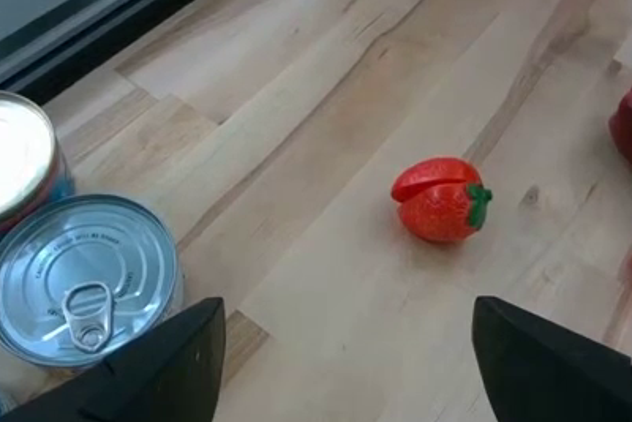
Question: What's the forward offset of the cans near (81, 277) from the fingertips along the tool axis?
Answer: approx. 4.5 inches

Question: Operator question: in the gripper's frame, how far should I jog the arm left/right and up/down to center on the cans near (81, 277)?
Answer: 4.4 inches to the left, 1.8 inches down

